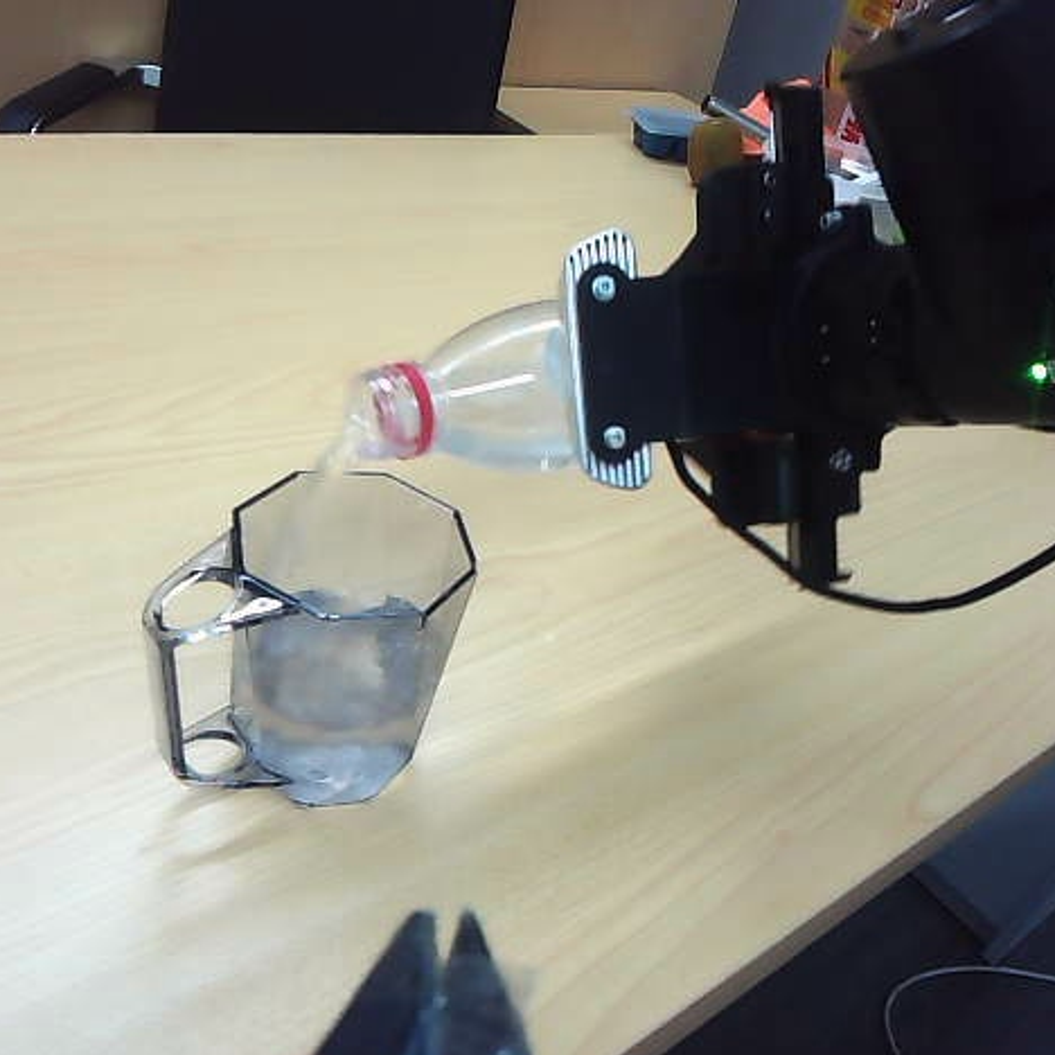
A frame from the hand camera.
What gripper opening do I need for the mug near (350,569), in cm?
9.5 centimeters.
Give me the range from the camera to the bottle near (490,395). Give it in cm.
34.0 centimeters.
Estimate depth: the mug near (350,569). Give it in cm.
37.4 centimeters.
